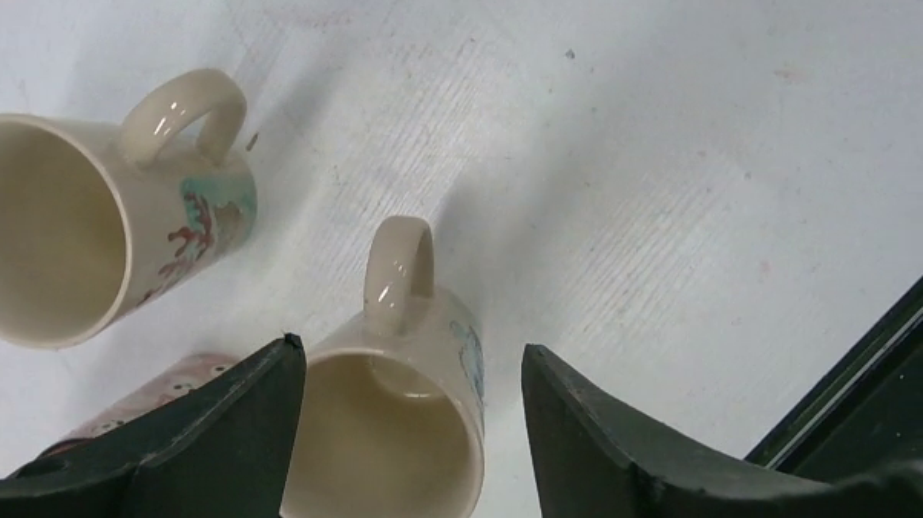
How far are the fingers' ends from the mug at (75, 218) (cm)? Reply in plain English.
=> Approximately 23.8 centimeters.
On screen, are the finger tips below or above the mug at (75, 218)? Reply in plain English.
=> In the photo, the finger tips are below the mug at (75, 218).
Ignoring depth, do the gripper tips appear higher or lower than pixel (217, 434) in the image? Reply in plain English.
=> In the image, the gripper tips appear higher than pixel (217, 434).
